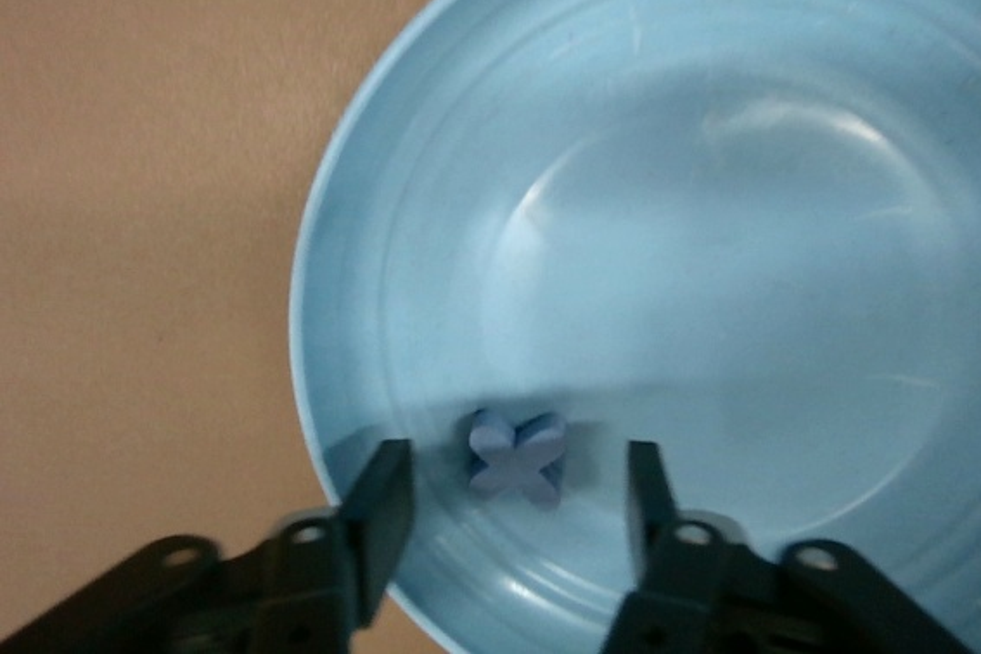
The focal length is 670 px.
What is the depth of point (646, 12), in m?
0.149
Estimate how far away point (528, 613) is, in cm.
17.4
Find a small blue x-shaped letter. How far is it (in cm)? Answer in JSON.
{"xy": [512, 459], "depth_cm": 16.8}
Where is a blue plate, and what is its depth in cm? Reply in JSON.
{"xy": [729, 177], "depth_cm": 15.8}
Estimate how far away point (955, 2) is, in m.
0.138
